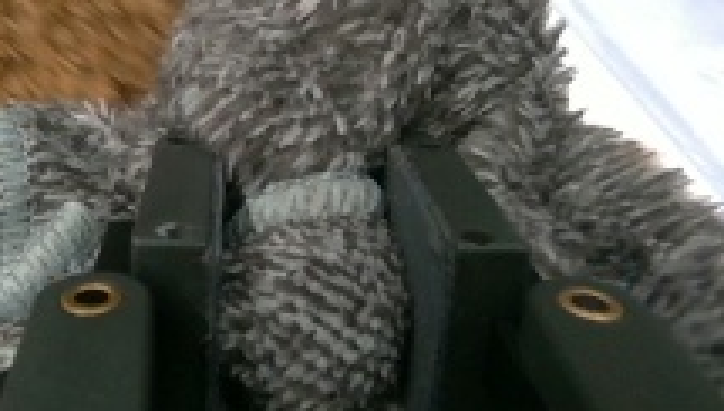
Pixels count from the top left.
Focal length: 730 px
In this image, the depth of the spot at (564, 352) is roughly 6.8 centimeters.
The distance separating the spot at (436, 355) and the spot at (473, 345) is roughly 0.4 centimeters.
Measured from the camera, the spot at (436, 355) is 7.9 centimeters away.
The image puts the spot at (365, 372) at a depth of 8.2 centimeters.
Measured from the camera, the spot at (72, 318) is 6.3 centimeters away.
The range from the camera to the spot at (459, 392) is 8.1 centimeters.
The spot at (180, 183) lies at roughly 8.2 centimeters from the camera.
